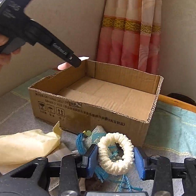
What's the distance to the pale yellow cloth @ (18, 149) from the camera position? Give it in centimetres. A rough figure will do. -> approx. 22 cm
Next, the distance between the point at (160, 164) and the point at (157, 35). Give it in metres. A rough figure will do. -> approx. 0.97 m
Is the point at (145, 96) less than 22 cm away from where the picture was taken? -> no
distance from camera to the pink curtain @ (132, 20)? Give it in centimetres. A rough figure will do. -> approx. 77 cm
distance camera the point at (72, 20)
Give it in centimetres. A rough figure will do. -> approx. 64 cm
